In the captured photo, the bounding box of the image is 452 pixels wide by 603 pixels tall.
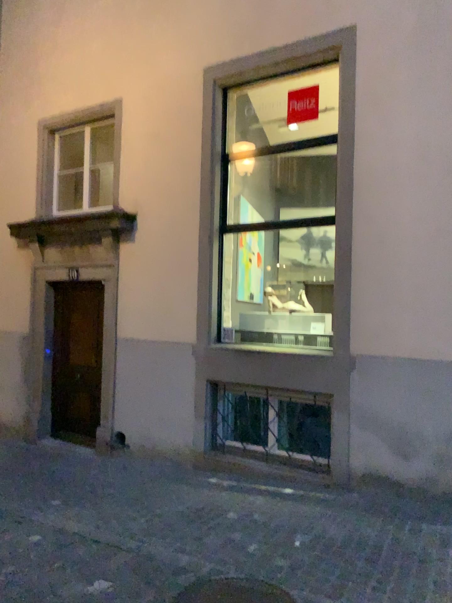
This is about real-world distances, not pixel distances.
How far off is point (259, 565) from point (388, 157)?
11.7 feet

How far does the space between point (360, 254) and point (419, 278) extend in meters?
0.59

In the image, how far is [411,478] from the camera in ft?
14.5

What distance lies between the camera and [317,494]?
4.39 metres

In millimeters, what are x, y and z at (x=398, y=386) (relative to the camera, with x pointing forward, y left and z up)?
(4496, -1555, -822)

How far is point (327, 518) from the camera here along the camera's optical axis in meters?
3.89

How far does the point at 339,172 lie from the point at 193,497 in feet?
10.9

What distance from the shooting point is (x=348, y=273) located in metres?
4.80

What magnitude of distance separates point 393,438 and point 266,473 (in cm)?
130

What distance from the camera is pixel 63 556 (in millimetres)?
3418

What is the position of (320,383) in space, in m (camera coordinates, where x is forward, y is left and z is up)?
(4.94, -0.94, -0.88)

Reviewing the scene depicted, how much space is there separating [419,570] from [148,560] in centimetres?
172

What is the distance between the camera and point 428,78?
14.4ft

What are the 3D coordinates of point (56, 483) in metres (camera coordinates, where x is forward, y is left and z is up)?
(4.93, 1.66, -1.85)

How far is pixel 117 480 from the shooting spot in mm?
4953

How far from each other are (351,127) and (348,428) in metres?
2.87

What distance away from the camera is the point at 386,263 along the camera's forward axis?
4602 millimetres

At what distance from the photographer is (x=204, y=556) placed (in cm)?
336
